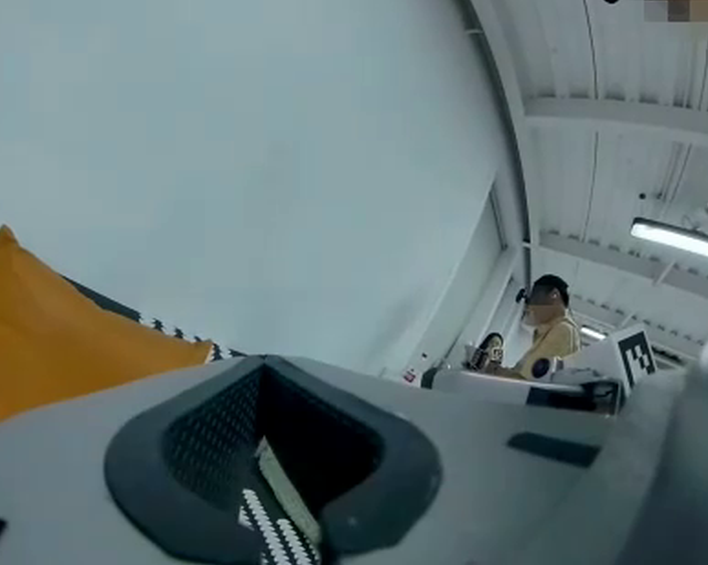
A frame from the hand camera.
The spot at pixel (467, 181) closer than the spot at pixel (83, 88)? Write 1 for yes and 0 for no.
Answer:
0
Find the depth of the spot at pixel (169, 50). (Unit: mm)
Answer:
The depth is 391 millimetres.
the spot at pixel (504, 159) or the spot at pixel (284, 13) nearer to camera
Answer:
The spot at pixel (284, 13) sits closer.
